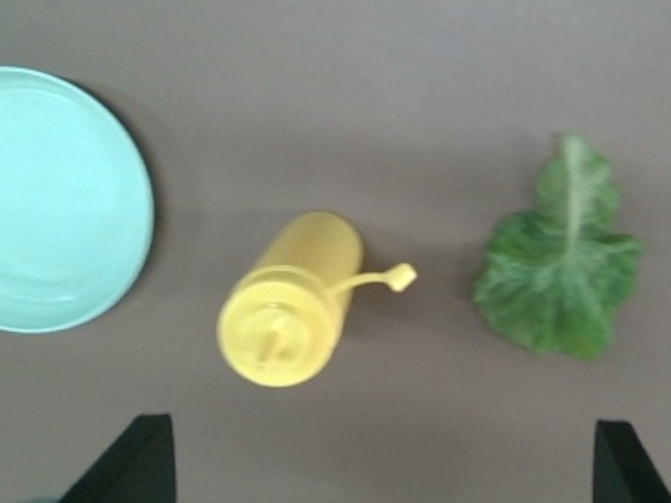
hand lateral shift for the yellow squeeze bottle (centimeters): 7.1 to the left
remaining fingertip advance to the green lettuce leaf (centimeters): 36.0
the green lettuce leaf horizontal side vs hand: right
distance camera to the yellow squeeze bottle (centimeters): 37.5
